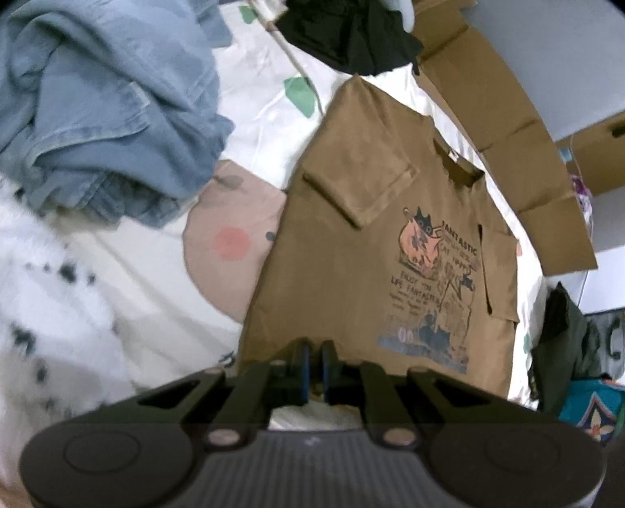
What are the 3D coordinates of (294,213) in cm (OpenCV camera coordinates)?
(-2.0, -4.5, 32.8)

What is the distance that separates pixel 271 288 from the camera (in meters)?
0.292

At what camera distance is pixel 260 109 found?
0.332m

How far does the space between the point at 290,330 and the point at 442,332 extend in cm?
24.3

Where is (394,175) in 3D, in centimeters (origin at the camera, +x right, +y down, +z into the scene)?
(12.1, -11.7, 41.6)

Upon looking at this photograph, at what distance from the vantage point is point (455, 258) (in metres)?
0.456

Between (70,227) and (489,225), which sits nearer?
(70,227)

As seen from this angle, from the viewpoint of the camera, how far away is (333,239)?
34.5 centimetres

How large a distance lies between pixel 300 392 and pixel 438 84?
32.45 inches

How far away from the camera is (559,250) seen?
61.8 centimetres

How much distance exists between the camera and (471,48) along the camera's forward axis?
1.677 feet

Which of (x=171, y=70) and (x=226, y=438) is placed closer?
(x=226, y=438)

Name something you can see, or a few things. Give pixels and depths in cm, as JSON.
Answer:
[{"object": "crumpled blue denim garment", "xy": [104, 106], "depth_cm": 16.1}]

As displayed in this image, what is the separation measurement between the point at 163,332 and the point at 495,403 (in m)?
0.247

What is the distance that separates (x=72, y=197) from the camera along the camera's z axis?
0.164m

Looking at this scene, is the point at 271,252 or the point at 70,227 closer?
the point at 70,227

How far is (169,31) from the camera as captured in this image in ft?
0.587

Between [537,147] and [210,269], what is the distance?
0.777m
